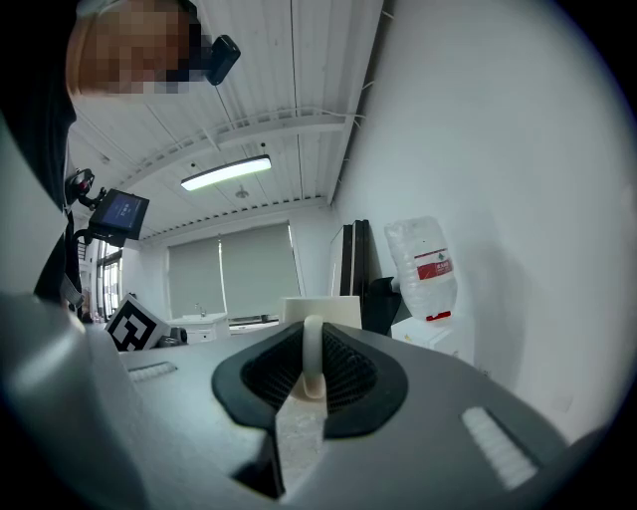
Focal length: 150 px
**Question:** Camera-to-spot at pixel (299, 312) range in metres? Tell me briefly.
**Answer:** The spot at pixel (299, 312) sits about 0.12 m away.

**Question:** Need the farther of the spot at pixel (182, 188) and the spot at pixel (239, 238) from the camera. Tell me briefly.
**Answer:** That would be the spot at pixel (239, 238).

**Question:** 5 m — is the spot at pixel (308, 291) closer than that to the camera?
**Answer:** Yes.

**Question:** If I'm looking through this camera, how far away is the spot at pixel (344, 219) in metres? Tell me briefly.
**Answer:** Close to 2.55 m.

